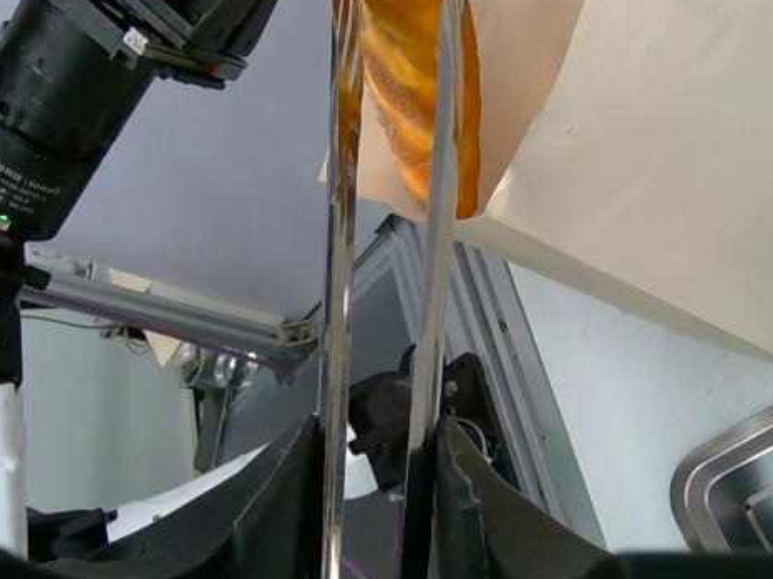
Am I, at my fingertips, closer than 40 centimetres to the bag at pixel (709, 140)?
Yes
